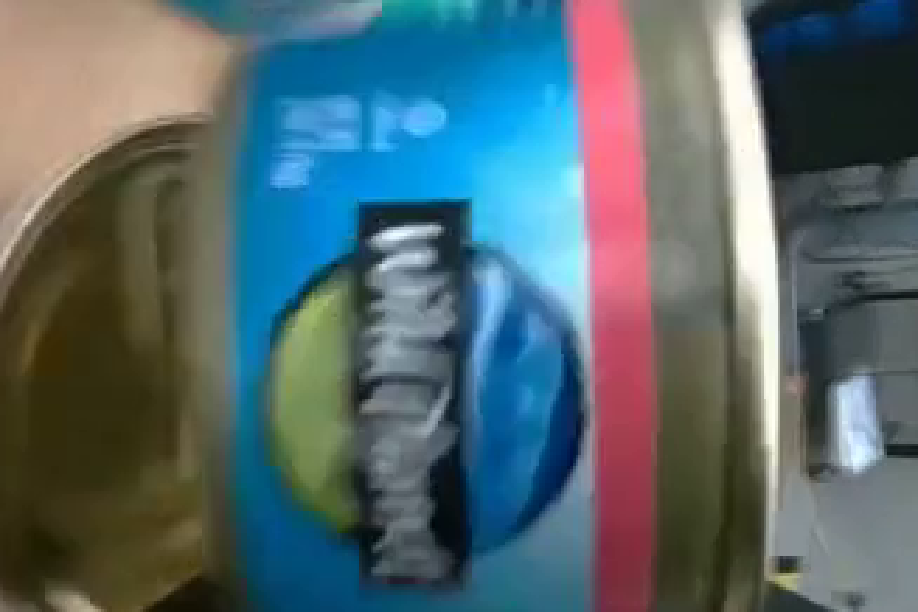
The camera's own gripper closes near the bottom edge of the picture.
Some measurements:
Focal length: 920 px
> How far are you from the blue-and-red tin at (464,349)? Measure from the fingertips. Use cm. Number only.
4.5
